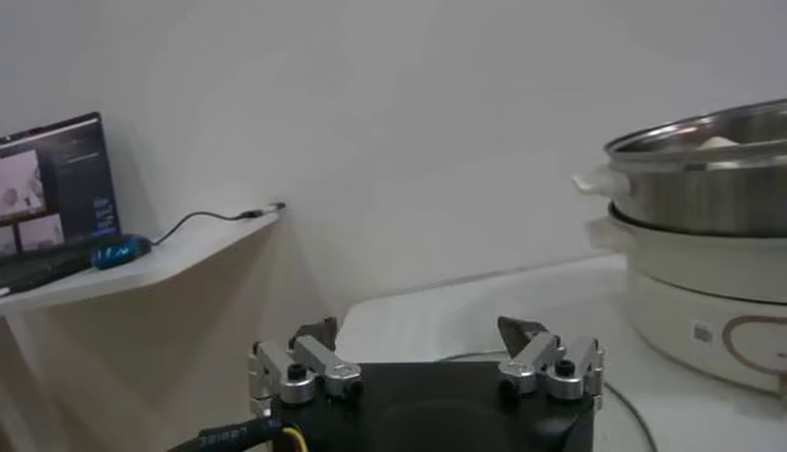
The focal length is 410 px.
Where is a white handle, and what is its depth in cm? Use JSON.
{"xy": [608, 184], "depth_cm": 41.0}
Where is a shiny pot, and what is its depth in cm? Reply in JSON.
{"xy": [692, 179], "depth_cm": 32.9}
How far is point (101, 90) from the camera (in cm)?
76.7
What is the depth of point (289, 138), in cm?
74.1
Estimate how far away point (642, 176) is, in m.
0.376
